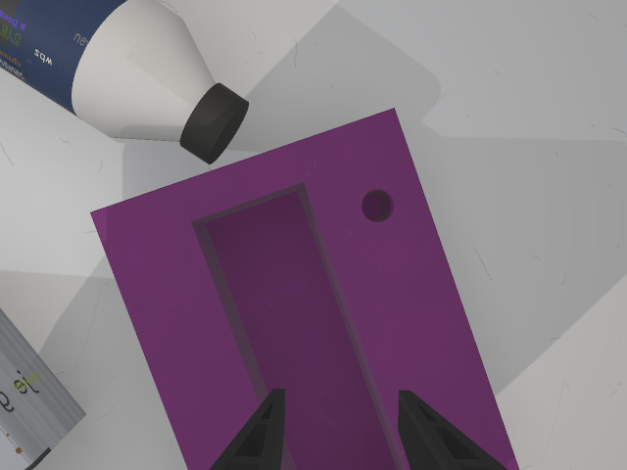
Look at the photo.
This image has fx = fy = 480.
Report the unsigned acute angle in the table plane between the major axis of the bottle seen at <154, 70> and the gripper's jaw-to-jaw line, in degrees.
32 deg

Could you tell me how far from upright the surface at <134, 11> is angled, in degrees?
57 deg

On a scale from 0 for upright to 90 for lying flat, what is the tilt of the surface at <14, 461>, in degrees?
90 deg

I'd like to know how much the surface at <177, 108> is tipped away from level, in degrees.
34 deg

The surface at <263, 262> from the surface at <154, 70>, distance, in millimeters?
90 mm

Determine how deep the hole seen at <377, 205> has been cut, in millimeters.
21 mm

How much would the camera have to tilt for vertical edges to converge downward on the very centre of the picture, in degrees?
6 deg

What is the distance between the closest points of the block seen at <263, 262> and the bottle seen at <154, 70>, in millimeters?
6 mm

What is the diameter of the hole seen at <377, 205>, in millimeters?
12 mm

